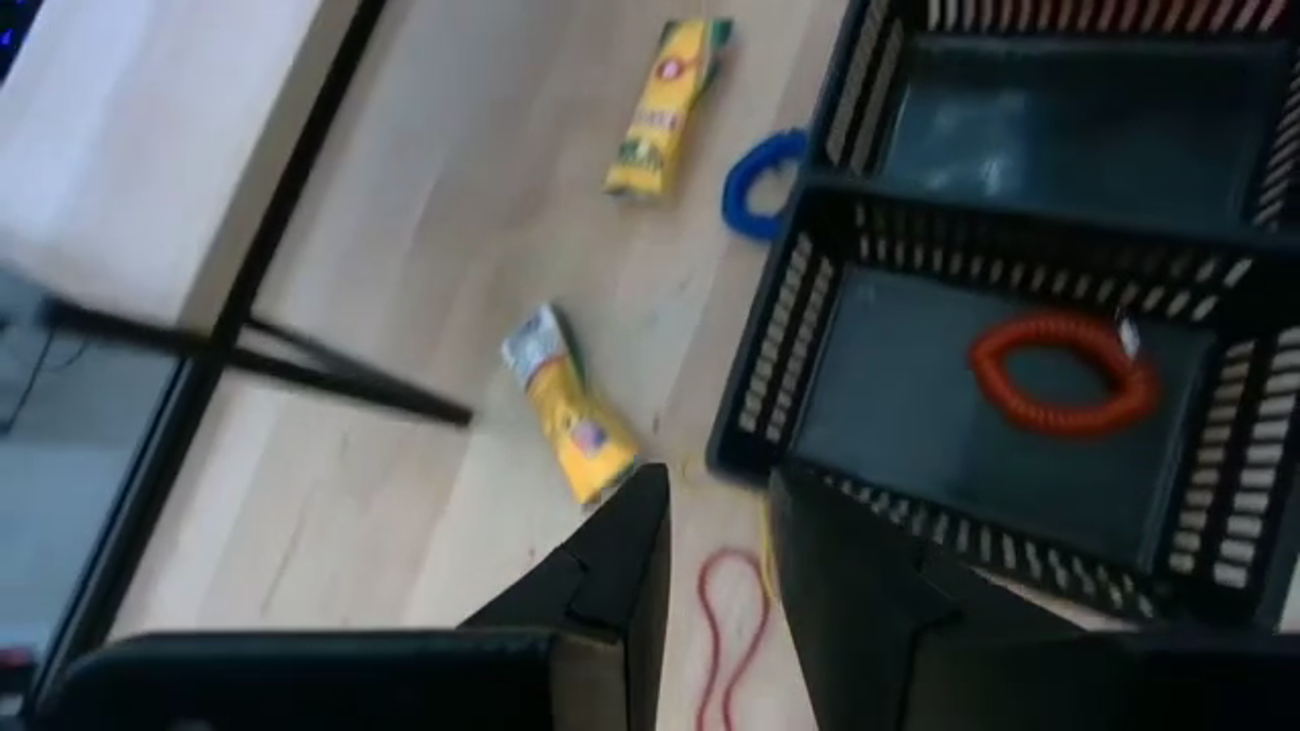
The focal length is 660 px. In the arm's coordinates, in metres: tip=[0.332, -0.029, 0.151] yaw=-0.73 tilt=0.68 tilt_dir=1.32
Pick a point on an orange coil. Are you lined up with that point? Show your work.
Orange coil: at (1059, 374)
Spot straight below the gripper: (828, 514)
Error right in the picture: about 0.085 m
Error up in the picture: about 0.048 m
Picture right, in the arm's axes = (cos(yaw), sin(yaw)) = (cos(-0.73), sin(-0.73)) = (0.745, -0.667)
Picture up, in the arm's axes = (-sin(yaw), cos(yaw)) = (0.667, 0.745)
Move = error right * picture right + error up * picture up = 0.085 * (0.745, -0.667) + 0.048 * (0.667, 0.745) = (0.095, -0.021) m
Target = tip + move = (0.332, -0.029) + (0.095, -0.021) = (0.427, -0.050) m
Distance to move = sqrt(0.095^2 + (-0.021)^2) = 0.097 m
Lined up (within 0.02 m)? 0.097 >= 0.02, so no
